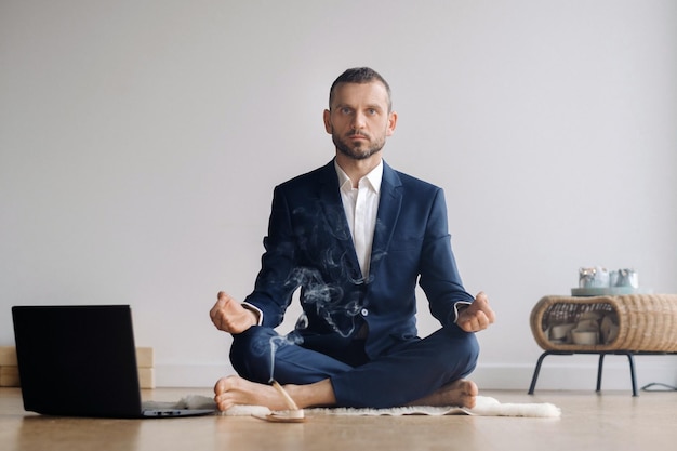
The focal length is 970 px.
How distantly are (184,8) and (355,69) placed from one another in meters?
2.01

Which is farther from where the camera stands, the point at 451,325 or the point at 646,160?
the point at 646,160

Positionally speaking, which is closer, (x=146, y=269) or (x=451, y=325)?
(x=451, y=325)

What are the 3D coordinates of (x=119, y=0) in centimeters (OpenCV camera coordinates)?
(-103, -106, 455)

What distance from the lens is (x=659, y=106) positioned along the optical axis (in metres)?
4.35

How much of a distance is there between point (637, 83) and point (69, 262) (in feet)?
8.90

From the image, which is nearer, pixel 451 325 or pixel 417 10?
pixel 451 325

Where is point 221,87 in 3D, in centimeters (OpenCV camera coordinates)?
(-54, -64, 447)

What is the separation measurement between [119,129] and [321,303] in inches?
86.9

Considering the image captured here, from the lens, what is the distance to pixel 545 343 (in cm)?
385

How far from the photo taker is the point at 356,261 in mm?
2602

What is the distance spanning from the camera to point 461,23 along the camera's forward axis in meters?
4.42

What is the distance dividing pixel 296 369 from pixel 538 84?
2384 mm

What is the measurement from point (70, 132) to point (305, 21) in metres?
1.21

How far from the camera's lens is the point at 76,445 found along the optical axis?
5.32ft

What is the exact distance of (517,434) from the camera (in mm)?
1920

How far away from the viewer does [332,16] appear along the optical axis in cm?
446

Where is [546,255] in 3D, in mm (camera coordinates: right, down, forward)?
(931, 135, 4328)

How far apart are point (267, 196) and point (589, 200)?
1.45 meters

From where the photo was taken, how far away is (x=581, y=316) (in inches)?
154

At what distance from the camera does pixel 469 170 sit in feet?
14.4
